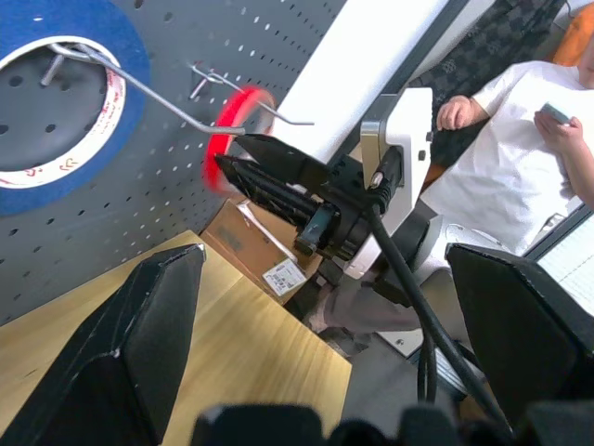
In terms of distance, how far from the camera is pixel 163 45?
0.686 feet

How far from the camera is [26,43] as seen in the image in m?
0.14

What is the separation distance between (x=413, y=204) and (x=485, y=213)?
96.7 cm

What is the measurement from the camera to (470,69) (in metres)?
1.08

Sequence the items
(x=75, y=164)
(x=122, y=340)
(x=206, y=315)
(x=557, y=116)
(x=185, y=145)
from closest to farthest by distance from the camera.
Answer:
(x=122, y=340) < (x=75, y=164) < (x=185, y=145) < (x=206, y=315) < (x=557, y=116)

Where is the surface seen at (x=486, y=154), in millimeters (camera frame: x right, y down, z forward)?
(531, -196, 1012)

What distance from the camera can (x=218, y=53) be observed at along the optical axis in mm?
263

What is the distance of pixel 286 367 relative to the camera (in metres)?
0.41

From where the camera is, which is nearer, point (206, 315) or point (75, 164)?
point (75, 164)

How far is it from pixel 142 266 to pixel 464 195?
1.10m

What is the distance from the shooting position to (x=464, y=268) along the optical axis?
99 mm

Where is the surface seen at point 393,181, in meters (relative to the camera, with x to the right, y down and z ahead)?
(0.044, -0.020, 0.169)

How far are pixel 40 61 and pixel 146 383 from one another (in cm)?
15.1

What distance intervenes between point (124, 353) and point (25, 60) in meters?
0.15

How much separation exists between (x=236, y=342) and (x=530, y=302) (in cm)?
35.9

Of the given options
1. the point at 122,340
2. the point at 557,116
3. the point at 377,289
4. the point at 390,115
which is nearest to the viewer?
the point at 122,340

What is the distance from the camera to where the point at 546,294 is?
71 mm

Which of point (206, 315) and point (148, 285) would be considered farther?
point (206, 315)

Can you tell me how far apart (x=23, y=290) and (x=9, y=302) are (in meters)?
0.01

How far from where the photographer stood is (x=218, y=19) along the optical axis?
0.779 feet

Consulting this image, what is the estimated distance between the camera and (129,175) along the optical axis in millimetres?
273

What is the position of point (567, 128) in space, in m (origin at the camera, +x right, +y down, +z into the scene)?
(0.669, -0.238, 0.889)

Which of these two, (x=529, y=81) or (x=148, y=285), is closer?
(x=148, y=285)
